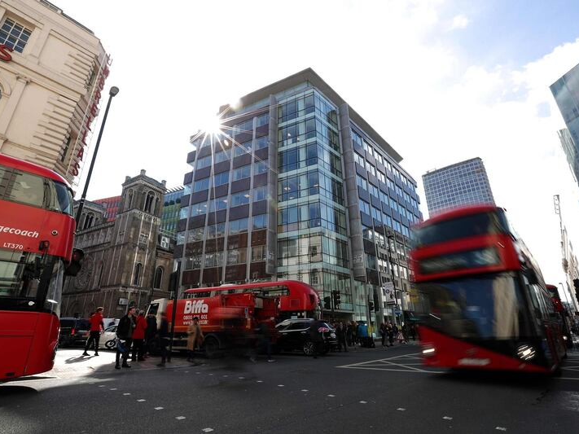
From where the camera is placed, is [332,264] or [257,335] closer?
[257,335]

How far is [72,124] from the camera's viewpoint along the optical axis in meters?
17.5

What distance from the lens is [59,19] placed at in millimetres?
17702

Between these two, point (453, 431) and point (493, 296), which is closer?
point (453, 431)

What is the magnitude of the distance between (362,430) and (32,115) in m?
20.2

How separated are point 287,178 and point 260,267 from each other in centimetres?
1133

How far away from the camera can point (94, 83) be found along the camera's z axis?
63.9 feet

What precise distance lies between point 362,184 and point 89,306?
51601 mm

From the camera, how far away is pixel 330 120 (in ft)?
131

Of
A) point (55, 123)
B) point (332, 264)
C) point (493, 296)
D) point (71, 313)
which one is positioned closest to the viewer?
point (493, 296)

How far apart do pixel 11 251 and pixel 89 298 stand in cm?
5756

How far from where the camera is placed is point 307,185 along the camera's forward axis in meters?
33.9

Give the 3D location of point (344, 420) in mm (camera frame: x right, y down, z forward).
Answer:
(792, 2909, 4162)

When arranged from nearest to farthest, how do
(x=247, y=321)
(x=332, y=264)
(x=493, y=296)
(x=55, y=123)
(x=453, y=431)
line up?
(x=453, y=431)
(x=493, y=296)
(x=247, y=321)
(x=55, y=123)
(x=332, y=264)

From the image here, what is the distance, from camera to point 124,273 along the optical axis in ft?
165

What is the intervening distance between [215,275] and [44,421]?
32.4 meters

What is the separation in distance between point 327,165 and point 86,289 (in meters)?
50.7

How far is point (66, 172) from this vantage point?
17.4 meters

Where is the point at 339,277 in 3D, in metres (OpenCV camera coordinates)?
(5.58, 6.75, 32.68)

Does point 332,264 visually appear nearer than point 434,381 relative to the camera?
No

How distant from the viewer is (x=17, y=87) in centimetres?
1487

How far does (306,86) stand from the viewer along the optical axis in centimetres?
4003

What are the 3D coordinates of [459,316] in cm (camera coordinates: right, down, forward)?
(428, 249, 736)
